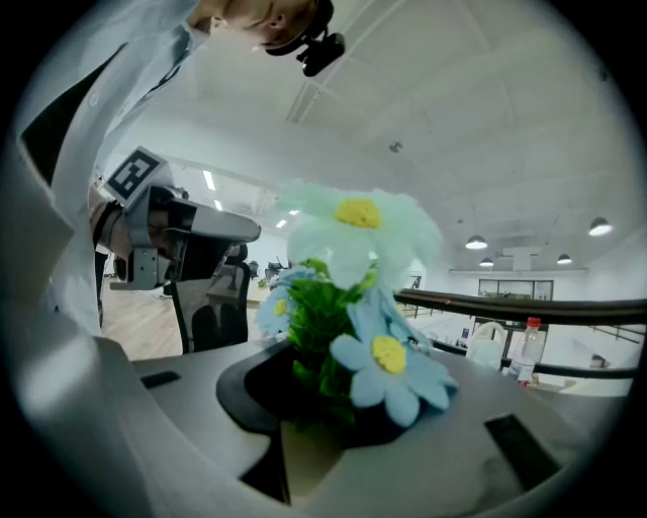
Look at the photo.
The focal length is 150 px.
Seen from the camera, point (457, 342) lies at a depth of 17.5 ft.
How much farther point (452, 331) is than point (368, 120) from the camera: 12.3 ft.
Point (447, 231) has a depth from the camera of 15.5 ft.
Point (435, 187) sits 9.9 ft from the camera.
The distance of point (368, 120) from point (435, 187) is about 7.5 ft.
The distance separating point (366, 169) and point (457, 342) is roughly 27.8 ft.
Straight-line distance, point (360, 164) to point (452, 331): 27.5 ft.
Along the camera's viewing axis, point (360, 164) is 8.7 ft out.
